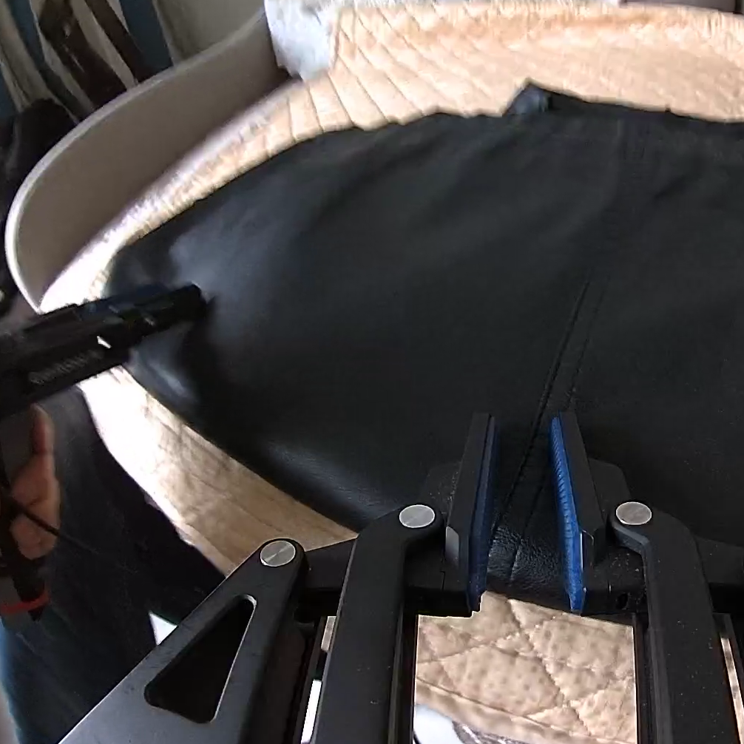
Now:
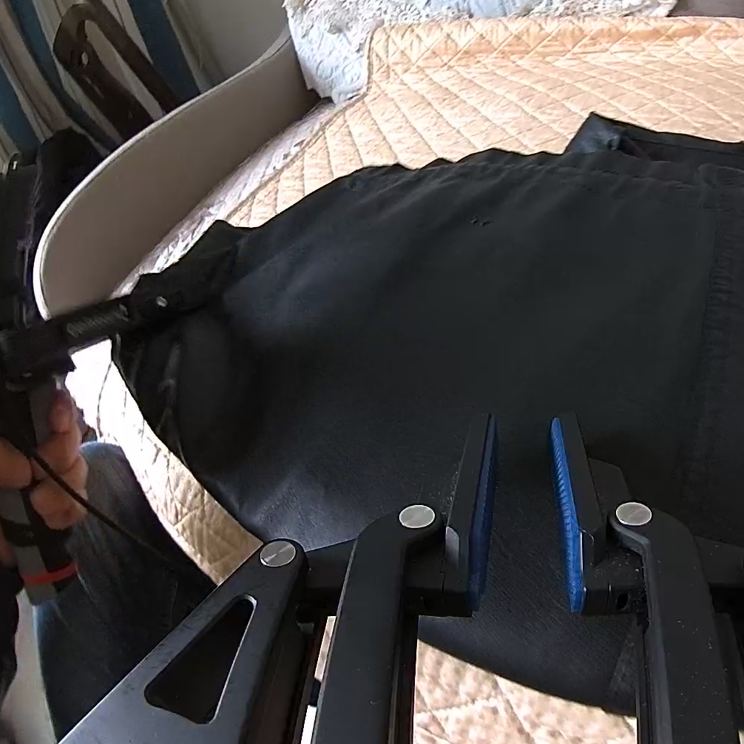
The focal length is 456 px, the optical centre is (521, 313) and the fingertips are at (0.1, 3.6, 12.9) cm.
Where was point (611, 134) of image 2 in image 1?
[542, 98]
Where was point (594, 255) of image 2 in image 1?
[507, 193]
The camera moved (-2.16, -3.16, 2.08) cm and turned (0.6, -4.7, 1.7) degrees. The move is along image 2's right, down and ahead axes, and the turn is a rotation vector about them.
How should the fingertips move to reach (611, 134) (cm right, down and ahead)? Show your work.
In image 1: (542, 98)
Lens distortion: too large to triangulate
Depth by eye ≈ 25.5 cm
Right of the camera ≈ 5.4 cm
Down from the camera ≈ -10.7 cm
From the fingertips = (right, down, depth) - fingertips = (5.4, -10.7, 25.5) - (0.1, 3.6, 12.9) = (5.3, -14.3, 12.6) cm
Between the fingers? no
